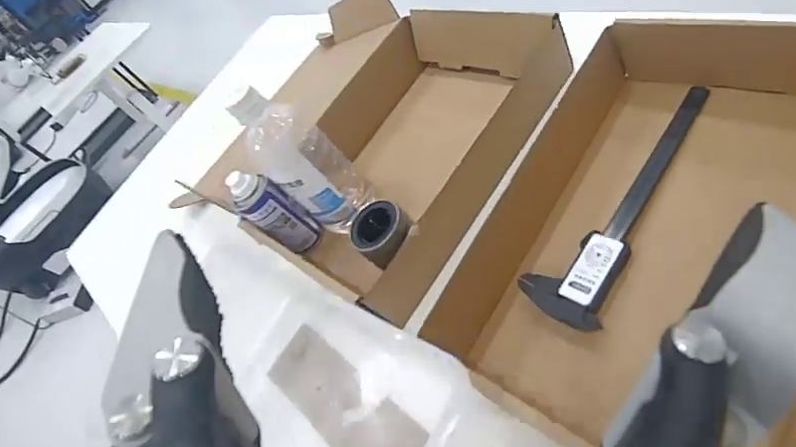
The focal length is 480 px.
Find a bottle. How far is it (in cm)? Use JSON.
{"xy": [299, 158], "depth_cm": 42.3}
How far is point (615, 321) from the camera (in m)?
0.337
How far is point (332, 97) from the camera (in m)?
0.555
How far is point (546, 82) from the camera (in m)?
0.460
